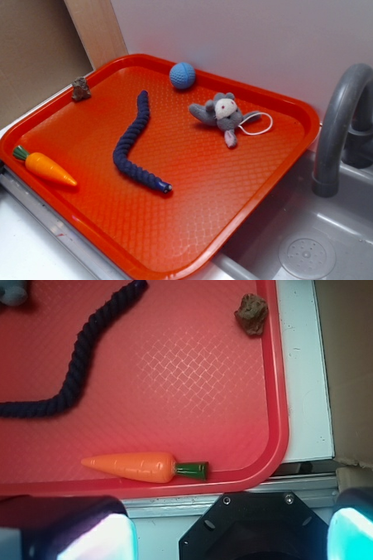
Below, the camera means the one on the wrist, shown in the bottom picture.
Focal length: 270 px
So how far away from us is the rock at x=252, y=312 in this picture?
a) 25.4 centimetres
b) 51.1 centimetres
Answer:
a
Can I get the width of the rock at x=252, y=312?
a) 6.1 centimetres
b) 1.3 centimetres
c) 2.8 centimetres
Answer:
c
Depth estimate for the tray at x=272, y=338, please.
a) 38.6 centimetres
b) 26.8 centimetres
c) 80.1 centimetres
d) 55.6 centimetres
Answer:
b
